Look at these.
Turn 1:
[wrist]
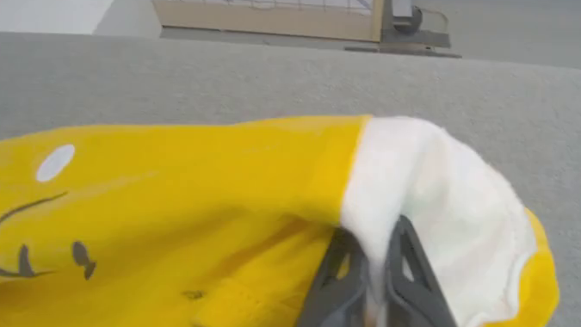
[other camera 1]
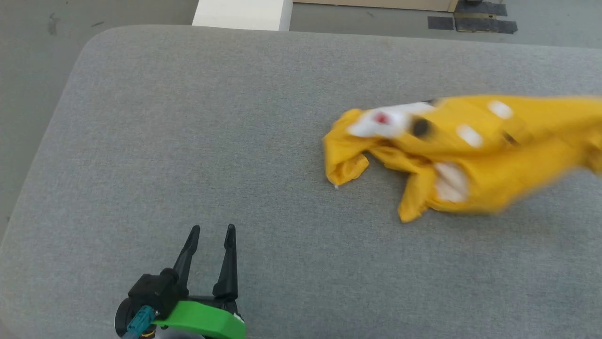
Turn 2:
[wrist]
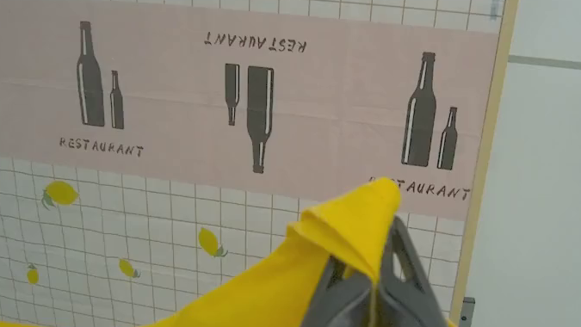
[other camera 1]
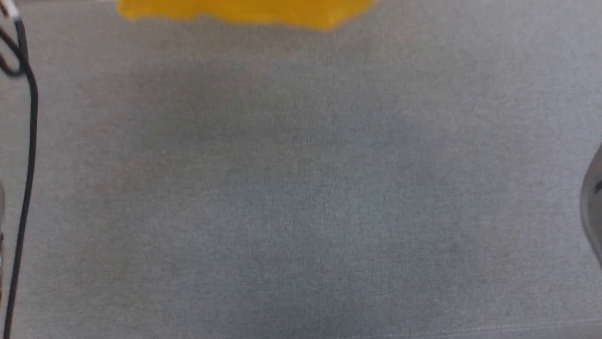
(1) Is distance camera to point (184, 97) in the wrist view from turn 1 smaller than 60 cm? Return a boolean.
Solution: True
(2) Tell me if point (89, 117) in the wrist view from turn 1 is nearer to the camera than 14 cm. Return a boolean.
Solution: False
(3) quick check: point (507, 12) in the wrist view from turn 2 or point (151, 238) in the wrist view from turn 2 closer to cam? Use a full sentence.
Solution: It looks like point (507, 12) in the wrist view from turn 2 is nearer.
